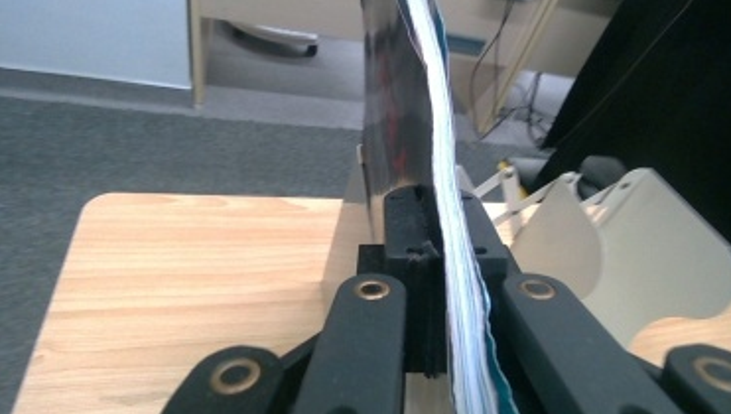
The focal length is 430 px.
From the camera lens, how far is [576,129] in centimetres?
157.2

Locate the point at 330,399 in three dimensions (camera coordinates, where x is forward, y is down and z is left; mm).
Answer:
(51, 23, 4)

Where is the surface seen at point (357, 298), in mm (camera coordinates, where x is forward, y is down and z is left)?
(70, 15, 1)

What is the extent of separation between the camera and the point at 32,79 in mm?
1400

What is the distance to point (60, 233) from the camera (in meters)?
1.110

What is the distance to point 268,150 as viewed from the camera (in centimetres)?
149.7

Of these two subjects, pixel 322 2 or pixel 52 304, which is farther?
pixel 322 2

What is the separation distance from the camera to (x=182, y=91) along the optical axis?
1.512m

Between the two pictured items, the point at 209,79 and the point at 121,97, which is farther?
the point at 209,79

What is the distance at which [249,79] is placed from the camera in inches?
69.28

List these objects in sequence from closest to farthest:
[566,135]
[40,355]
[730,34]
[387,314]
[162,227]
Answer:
[387,314] → [40,355] → [162,227] → [730,34] → [566,135]

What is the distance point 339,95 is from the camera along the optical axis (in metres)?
1.840

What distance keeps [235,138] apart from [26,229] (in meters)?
0.635

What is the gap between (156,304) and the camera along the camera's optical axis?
37.4 centimetres

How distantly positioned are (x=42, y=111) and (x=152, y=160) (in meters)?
0.401

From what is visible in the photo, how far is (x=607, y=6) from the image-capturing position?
1539 mm

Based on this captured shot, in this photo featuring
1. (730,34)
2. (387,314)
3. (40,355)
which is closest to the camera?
(387,314)

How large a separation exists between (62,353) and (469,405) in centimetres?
36.9

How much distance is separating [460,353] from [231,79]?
183.1 centimetres

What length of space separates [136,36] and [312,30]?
54.7cm

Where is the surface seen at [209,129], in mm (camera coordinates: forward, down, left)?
(1500, -271, 539)

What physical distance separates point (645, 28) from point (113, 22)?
1646 millimetres
